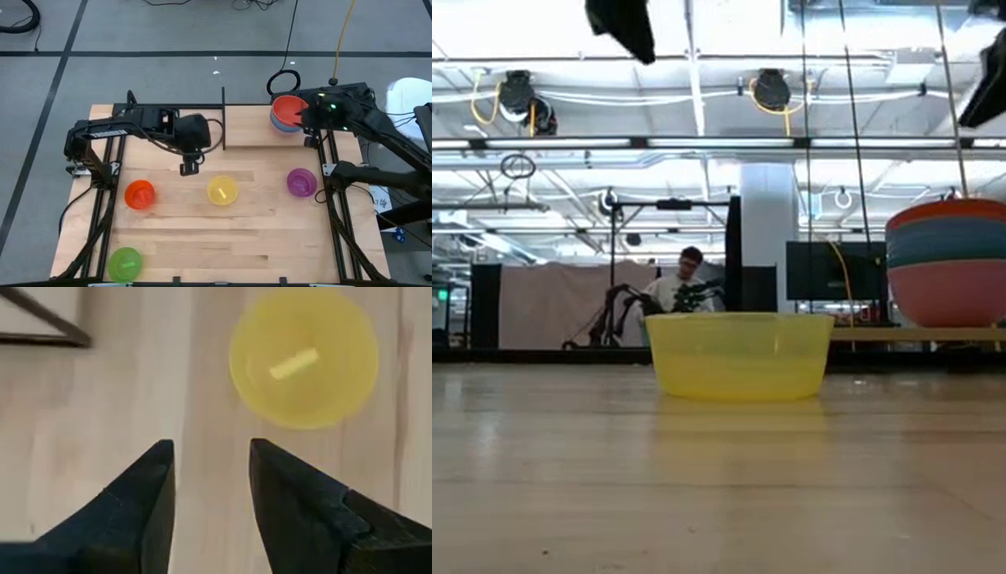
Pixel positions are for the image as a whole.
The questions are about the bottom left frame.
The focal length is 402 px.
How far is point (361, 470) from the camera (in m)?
0.346
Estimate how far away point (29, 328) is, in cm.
33.9
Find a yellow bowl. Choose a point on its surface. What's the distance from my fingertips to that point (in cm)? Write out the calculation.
Where the fingertips would meet: at (217, 456), depth ~ 11.0 cm
Yellow bowl: at (304, 356), depth ~ 36.2 cm
Ahead = object depth - fingertip depth = 36.2 - 11.0 = 25.2 cm
Right of the fingertips ~ 10.2 cm
Down from the fingertips ~ -4.7 cm
Straight-line distance = sqrt(ahead**2 + right**2 + down**2) = sqrt(25.2**2 + 10.2**2 + (-4.7)**2) = 27.6 cm
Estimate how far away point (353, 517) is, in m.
0.062
